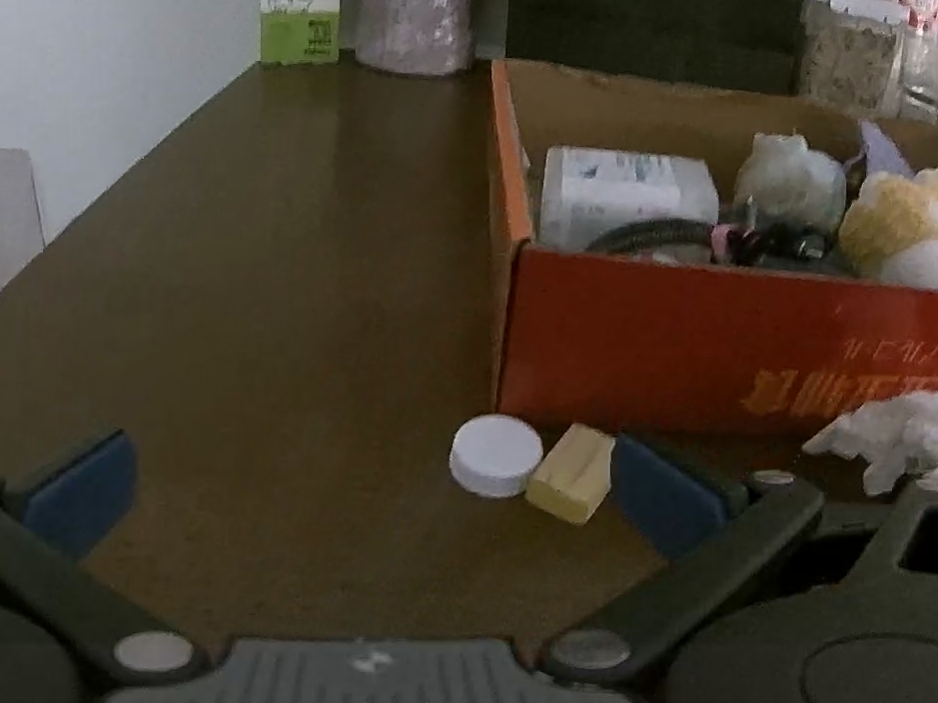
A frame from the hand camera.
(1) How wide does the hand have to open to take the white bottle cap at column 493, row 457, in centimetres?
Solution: I'd estimate 2.7 centimetres.
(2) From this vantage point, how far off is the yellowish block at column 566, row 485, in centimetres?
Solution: Estimated at 21.4 centimetres.
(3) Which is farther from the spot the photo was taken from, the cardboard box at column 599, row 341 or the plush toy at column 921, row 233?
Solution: The plush toy is farther.
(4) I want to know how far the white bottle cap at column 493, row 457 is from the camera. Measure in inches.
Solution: Roughly 9.0 inches.
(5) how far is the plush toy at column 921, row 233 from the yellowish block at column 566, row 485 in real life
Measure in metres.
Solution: Roughly 0.216 metres in a straight line.
